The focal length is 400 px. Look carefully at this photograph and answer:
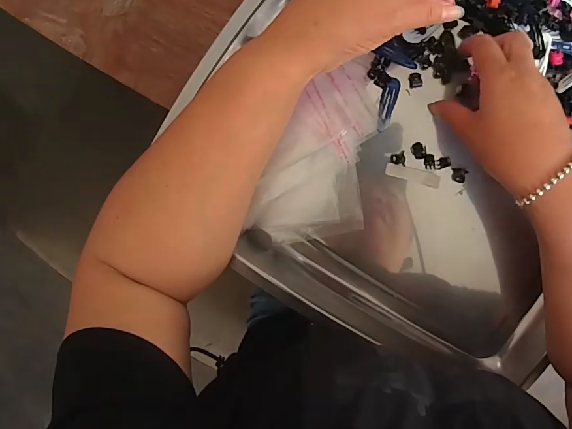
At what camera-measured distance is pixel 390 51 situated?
11.64 inches

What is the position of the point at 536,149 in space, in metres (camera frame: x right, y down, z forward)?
(0.154, -0.038, 0.211)

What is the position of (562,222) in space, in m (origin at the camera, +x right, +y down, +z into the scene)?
(0.172, 0.010, 0.211)

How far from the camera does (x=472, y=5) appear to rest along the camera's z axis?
0.898ft

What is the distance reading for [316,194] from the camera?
0.327 m

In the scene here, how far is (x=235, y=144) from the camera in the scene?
0.787 feet

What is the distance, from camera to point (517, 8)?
26.1 cm

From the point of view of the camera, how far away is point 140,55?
0.341 m

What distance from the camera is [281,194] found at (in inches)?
12.99

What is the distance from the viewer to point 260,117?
238 millimetres

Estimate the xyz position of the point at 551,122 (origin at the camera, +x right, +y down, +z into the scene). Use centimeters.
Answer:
(16.9, -5.7, 21.3)

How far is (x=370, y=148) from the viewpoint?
2.281ft
